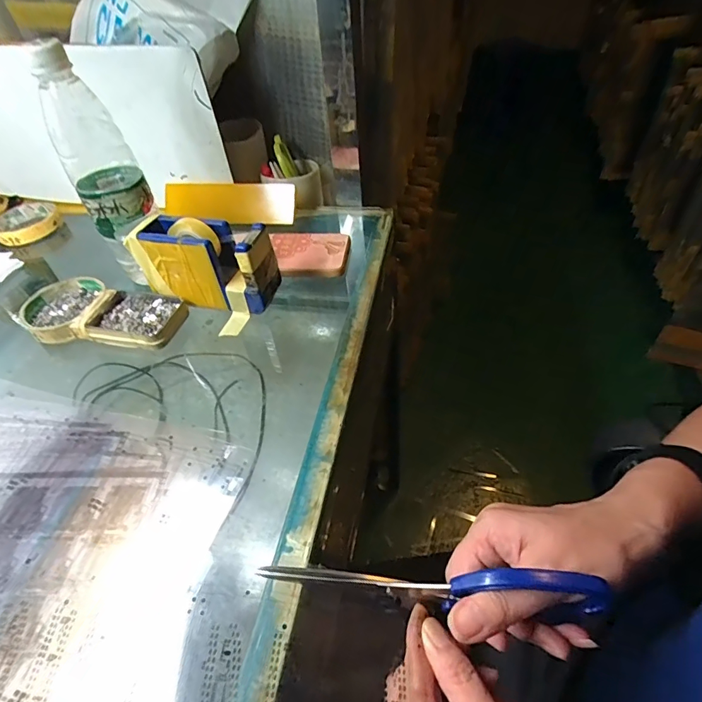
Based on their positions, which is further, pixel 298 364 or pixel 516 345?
pixel 516 345

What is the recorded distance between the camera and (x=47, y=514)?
0.999ft

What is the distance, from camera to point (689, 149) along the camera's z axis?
117.9 centimetres

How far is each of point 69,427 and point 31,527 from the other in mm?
86

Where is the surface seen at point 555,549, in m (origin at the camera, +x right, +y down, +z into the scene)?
(0.107, 0.104, 0.224)

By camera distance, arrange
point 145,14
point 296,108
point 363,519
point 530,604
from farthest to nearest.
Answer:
1. point 363,519
2. point 296,108
3. point 145,14
4. point 530,604

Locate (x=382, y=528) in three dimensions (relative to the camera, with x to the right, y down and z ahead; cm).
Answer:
(8.1, 45.9, 110.7)

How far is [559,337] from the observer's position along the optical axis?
5.782 feet

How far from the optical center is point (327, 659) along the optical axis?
1.365 ft

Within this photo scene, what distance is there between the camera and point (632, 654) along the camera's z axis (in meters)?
0.273

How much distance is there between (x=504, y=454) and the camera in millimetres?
1168

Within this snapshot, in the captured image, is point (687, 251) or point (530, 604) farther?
point (687, 251)

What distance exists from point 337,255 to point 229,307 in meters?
0.136

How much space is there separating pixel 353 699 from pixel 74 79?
61.6 cm

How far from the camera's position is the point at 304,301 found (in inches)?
28.07

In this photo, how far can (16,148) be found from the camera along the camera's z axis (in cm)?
66.3

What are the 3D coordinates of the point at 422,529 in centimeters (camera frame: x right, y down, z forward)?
(18.4, 46.4, 110.6)

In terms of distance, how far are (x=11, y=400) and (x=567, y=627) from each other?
0.467 meters

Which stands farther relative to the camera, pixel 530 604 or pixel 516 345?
pixel 516 345

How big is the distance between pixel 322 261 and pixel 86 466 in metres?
0.296

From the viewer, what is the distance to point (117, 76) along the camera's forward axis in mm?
502

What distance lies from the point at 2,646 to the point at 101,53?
1.859 ft

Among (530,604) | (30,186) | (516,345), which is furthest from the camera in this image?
(516,345)
